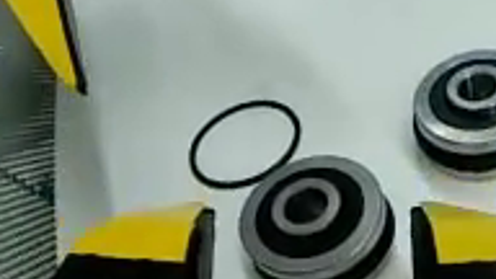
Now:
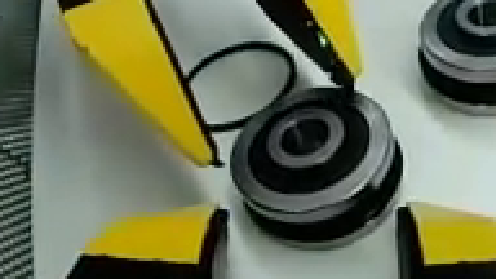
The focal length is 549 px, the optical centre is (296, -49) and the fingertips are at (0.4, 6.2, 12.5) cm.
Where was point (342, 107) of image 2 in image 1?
[339, 176]
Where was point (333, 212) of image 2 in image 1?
[332, 272]
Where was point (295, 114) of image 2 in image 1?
[297, 183]
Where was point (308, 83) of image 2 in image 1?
[309, 150]
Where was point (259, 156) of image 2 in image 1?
[265, 222]
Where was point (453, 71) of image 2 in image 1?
[444, 143]
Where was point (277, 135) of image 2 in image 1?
[281, 203]
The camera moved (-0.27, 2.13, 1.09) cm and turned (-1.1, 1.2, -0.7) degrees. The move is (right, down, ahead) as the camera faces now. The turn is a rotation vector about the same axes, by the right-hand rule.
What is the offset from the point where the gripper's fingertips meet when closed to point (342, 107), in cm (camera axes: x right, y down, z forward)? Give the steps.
Same point in image 1: (339, 176)
Lens distortion: too large to triangulate
Estimated depth ≈ 14.0 cm
Right of the camera = (x − centre x) × depth / focal length = (342 − 296) × 14.0 / 549 = 1.2 cm
Down from the camera = (y − centre y) × depth / focal length = (107 − (-49)) × 14.0 / 549 = 4.0 cm
From the fingertips = (right, down, depth) − fingertips = (1.2, 4.0, 14.0) − (0.4, 6.2, 12.5) = (0.8, -2.2, 1.5) cm
If I closed now, would that point be between the fingertips? no
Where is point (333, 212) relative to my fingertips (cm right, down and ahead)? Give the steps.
Same point in image 1: (332, 272)
Lens distortion: too large to triangulate
Estimated depth ≈ 11.8 cm
Right of the camera ≈ 0.9 cm
Down from the camera ≈ 6.1 cm
From the fingertips = (right, down, depth) − fingertips = (0.9, 6.1, 11.8) − (0.4, 6.2, 12.5) = (0.5, -0.1, -0.7) cm
If I closed now, would that point be between the fingertips? yes
